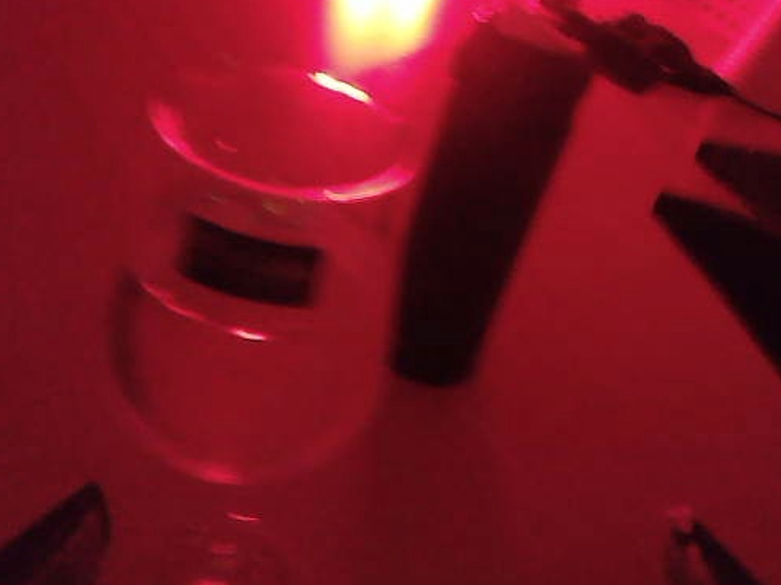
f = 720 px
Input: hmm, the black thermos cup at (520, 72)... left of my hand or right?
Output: right
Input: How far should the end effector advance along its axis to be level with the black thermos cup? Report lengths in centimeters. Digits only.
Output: 24.1
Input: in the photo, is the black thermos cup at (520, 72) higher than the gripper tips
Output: yes
